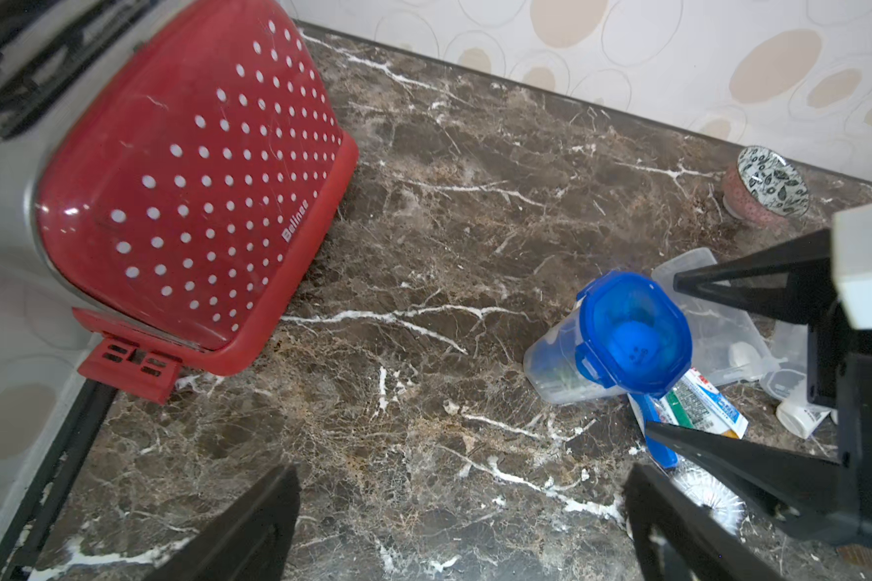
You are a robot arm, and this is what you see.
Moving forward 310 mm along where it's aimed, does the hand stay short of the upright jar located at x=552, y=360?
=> no
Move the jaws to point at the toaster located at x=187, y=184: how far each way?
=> left by 174 mm and up by 52 mm
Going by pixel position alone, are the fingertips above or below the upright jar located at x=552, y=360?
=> below
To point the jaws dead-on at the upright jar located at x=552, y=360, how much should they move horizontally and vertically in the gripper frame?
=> right by 81 mm and down by 96 mm
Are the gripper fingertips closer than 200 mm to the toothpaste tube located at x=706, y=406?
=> no
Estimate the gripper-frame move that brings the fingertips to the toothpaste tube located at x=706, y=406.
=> right by 242 mm, down by 151 mm and forward by 185 mm
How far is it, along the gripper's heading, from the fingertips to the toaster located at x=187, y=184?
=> about 156 mm
